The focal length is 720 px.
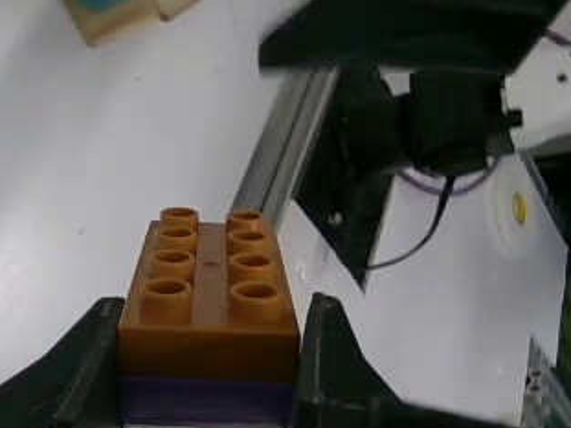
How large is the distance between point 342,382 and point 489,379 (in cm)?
78.9

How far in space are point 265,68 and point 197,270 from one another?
0.229ft

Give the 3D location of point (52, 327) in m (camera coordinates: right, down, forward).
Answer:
(-0.124, 0.061, 0.372)

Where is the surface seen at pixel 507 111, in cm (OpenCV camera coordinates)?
(15.4, -7.2, 52.9)

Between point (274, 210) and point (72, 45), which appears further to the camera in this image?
point (274, 210)

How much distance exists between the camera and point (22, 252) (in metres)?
0.364

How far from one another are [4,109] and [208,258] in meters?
0.255

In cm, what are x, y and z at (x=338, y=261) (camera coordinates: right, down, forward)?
(4.3, 4.0, 60.4)

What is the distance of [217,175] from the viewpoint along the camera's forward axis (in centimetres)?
50.4

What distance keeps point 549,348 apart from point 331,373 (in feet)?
3.285

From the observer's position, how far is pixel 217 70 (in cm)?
52.1

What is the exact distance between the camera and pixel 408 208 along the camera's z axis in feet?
2.383

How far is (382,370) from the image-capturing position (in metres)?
0.643

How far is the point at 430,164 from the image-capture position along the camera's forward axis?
0.563 meters

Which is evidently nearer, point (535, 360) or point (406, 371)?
point (406, 371)

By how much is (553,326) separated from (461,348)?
320 millimetres

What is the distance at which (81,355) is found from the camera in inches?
4.26

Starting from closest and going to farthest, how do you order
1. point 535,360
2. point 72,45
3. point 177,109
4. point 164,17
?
point 164,17
point 72,45
point 177,109
point 535,360

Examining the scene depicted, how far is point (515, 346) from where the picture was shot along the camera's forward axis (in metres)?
0.916

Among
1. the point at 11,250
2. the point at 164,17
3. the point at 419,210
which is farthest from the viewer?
the point at 419,210

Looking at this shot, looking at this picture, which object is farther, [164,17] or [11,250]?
[164,17]

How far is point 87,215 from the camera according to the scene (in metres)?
0.404

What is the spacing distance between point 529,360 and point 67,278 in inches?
28.59
